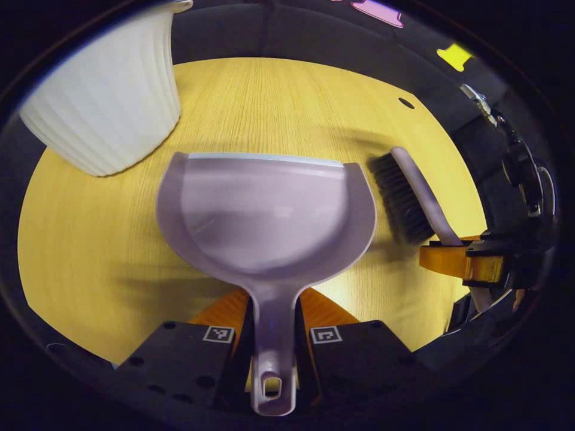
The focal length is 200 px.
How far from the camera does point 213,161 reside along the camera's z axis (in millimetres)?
162

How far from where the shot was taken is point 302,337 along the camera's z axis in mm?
79

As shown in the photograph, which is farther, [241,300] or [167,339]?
[241,300]

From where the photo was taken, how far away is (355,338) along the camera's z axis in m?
0.068

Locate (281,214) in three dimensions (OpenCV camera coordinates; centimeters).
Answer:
(-0.5, -0.2, 17.0)

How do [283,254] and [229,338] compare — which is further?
[283,254]

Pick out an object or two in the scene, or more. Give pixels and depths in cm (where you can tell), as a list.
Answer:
- yellow wooden desktop (86, 251)
- small broom (409, 194)
- white ribbed garbage bin (105, 102)
- lilac dustpan (267, 210): 16.9 cm
- black cloth wall (308, 35)

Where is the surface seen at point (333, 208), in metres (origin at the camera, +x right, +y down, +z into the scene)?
(0.044, -0.007, 0.178)

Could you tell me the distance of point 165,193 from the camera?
5.34 inches

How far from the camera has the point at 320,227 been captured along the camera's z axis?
0.172 meters

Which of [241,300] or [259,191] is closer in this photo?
[241,300]

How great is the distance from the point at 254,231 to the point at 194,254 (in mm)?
55

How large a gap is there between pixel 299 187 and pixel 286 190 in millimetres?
13

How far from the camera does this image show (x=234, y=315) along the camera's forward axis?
95 millimetres

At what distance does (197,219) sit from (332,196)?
0.127 metres

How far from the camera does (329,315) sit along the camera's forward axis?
96 mm

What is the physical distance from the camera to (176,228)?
0.447ft

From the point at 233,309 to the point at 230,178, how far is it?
4.99 inches
